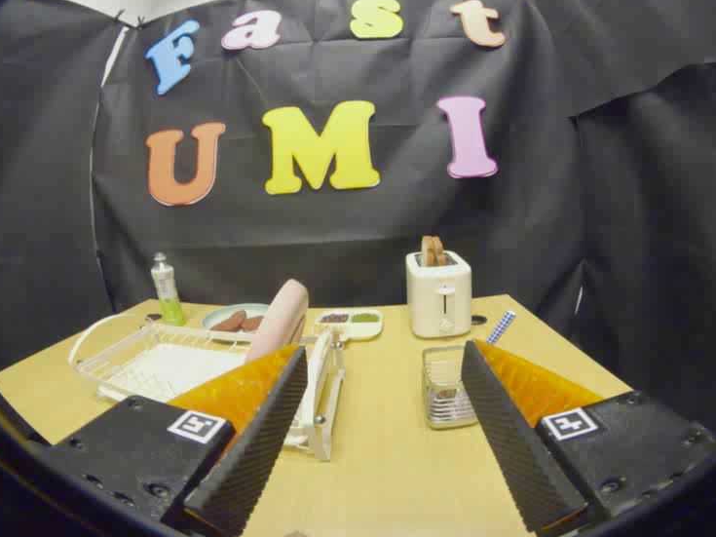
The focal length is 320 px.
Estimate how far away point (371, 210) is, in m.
0.931
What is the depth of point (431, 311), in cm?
60.2
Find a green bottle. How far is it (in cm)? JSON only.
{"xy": [163, 272], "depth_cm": 60.0}
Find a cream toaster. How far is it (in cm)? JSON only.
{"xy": [439, 284], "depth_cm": 60.0}
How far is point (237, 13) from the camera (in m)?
0.842
